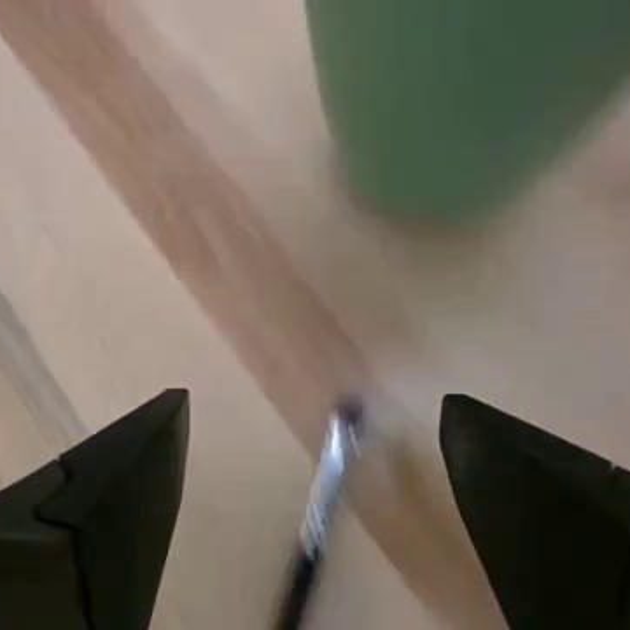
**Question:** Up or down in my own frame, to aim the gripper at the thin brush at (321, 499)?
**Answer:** Move the gripper down.

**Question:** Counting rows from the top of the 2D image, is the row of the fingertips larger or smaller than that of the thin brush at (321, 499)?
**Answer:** The row number is smaller for the fingertips.

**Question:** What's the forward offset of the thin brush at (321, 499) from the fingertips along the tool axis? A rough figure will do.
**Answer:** 2 centimeters ahead.

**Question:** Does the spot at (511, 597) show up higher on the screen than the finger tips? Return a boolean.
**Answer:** False.

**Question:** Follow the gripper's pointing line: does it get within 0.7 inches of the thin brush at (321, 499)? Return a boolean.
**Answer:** False

